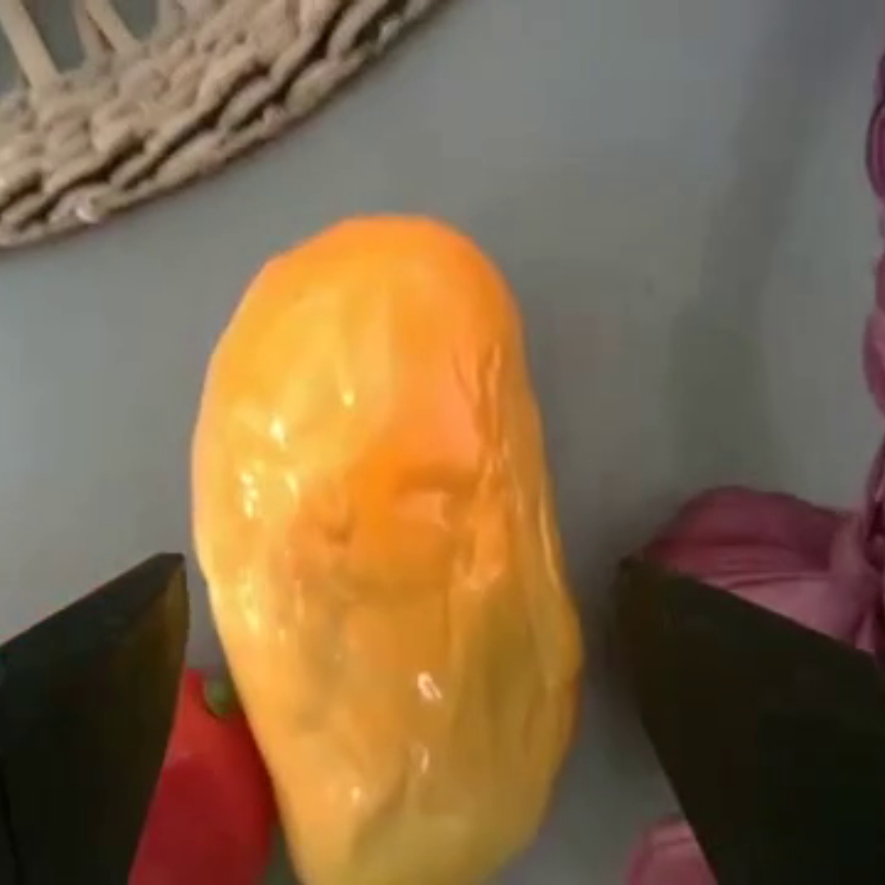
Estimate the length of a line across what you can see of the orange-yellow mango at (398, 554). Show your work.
Actual span ≈ 5.5 cm
Edge pixels: (207, 591), (554, 524)
Span in the image = sqrt((554 - 207)^2 + (591 - 524)^2) = 353 px
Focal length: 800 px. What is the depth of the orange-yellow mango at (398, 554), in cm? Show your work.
Distance = focal length * actual span / span in the image = 800 * 5.5 / 353 = 12.5 cm
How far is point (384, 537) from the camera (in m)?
0.115
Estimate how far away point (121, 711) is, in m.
0.081
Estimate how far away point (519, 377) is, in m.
0.120
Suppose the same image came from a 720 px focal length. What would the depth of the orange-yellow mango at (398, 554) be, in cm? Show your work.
Distance = focal length * actual span / span in the image = 720 * 5.5 / 353 = 11.2 cm
